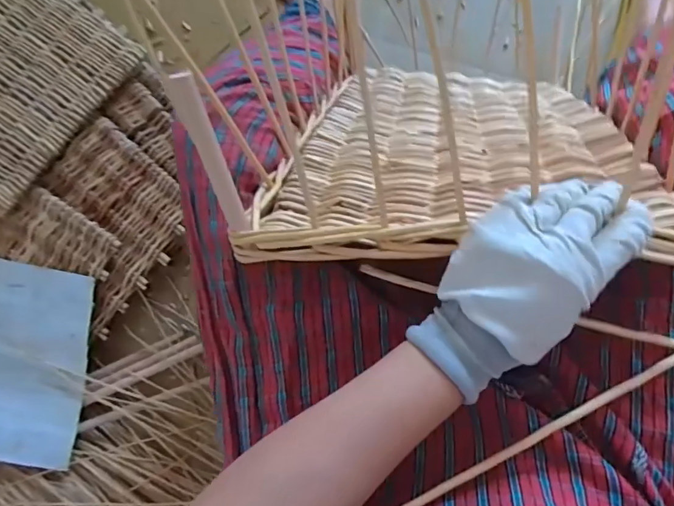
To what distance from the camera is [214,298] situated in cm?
42.5

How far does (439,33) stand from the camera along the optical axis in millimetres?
773

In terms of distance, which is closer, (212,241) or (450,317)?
(450,317)

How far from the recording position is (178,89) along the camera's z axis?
1.014 ft

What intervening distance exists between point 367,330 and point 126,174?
1.780 ft

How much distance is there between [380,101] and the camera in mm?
617

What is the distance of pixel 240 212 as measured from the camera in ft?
1.157

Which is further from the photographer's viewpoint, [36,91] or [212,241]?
[36,91]

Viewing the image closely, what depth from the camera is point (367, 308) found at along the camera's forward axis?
0.398 meters

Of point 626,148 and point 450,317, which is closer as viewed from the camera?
point 450,317

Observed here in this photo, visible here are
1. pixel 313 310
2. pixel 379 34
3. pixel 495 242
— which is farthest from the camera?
pixel 379 34

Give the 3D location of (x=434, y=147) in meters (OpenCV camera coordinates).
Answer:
(0.104, -0.109, 0.488)

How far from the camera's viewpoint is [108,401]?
78.2 centimetres

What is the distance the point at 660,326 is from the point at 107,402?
777 mm

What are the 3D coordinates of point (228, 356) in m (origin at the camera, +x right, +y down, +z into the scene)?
(-0.091, 0.090, 0.415)

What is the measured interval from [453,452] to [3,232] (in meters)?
0.777

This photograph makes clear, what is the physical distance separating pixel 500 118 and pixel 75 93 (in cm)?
64.1

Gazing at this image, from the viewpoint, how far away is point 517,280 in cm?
26.6

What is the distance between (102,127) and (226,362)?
0.544 meters

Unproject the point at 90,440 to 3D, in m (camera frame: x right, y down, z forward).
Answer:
(-0.385, 0.300, 0.782)

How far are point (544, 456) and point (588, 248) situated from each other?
0.570 ft

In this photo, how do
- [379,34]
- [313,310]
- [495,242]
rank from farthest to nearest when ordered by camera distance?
[379,34] → [313,310] → [495,242]

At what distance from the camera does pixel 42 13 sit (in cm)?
81.5
